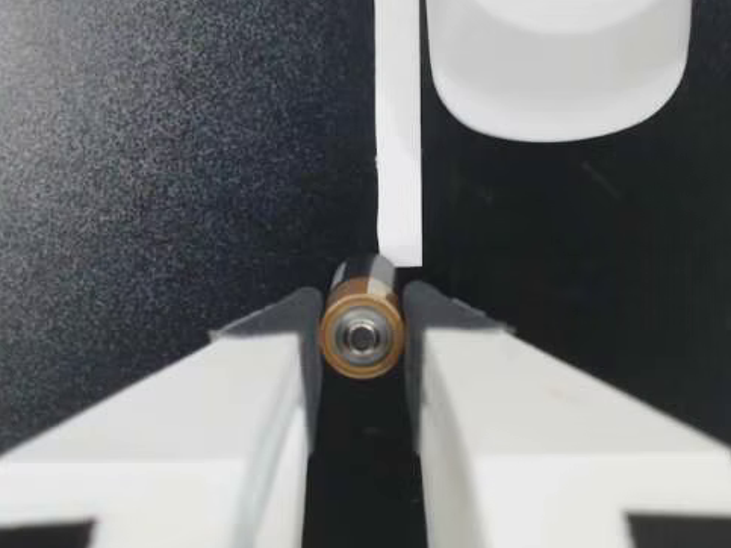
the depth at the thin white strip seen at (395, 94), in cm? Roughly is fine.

19 centimeters

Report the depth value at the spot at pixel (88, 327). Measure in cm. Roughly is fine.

20 centimeters

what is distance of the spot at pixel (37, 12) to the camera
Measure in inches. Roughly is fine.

8 inches

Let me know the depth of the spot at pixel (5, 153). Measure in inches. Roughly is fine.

8 inches

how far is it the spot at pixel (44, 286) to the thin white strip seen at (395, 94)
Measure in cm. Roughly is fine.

8 centimeters

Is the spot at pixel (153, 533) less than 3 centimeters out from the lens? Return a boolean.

false

